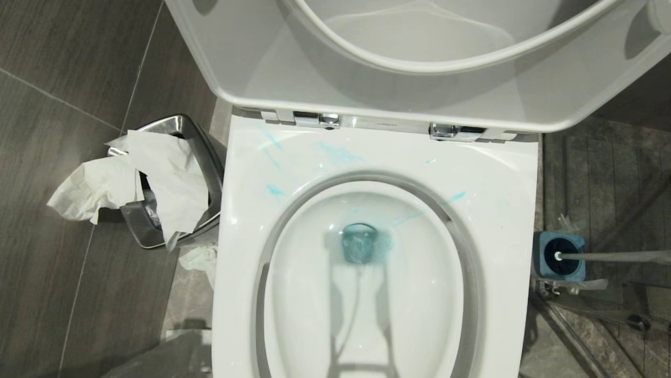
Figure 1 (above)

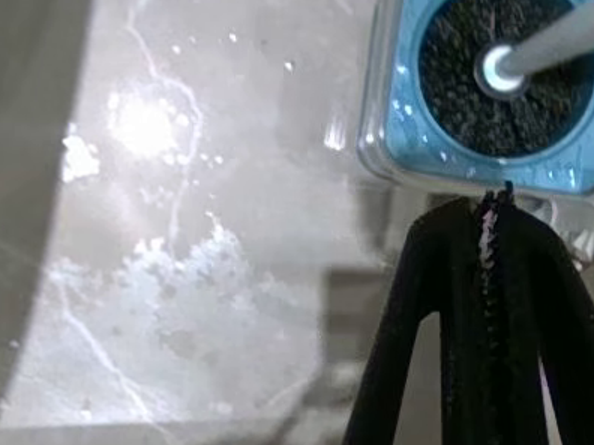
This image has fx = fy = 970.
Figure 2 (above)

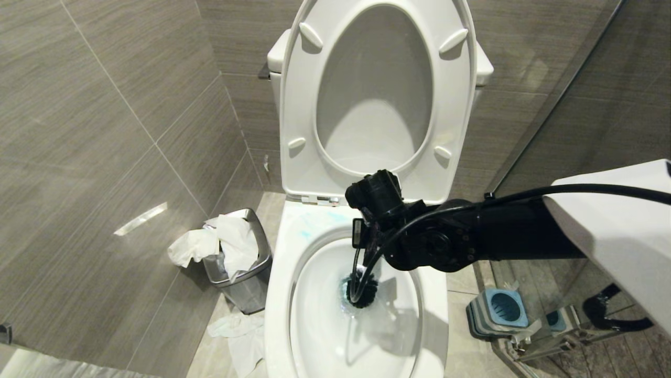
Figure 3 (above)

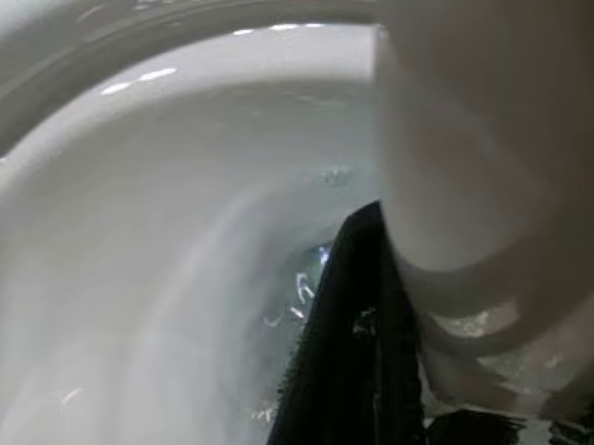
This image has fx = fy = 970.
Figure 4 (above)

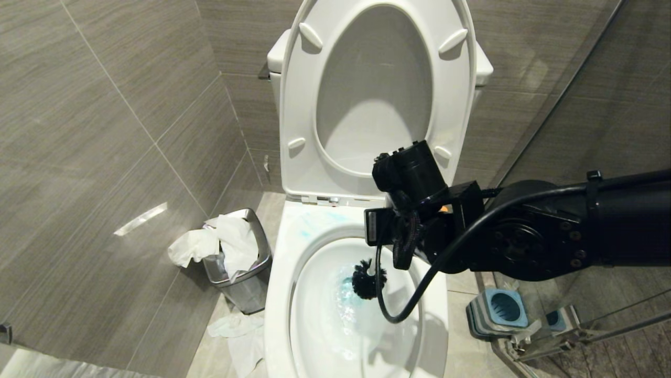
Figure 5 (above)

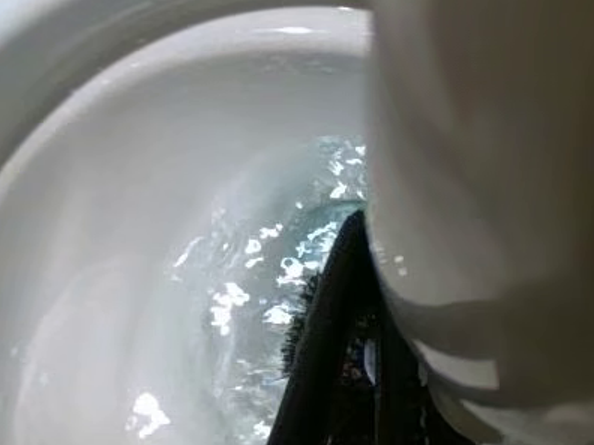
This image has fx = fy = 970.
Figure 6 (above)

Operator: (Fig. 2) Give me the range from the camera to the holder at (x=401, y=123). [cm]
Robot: 41.0 cm
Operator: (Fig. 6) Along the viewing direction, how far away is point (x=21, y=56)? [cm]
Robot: 31.7 cm
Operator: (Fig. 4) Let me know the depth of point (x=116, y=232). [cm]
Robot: 34.9 cm
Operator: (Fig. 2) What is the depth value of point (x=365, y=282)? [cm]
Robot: 59.4 cm
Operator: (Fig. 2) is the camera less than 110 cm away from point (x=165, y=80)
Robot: yes
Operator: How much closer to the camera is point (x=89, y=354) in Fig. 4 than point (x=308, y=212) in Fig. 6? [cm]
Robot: 9.6 cm
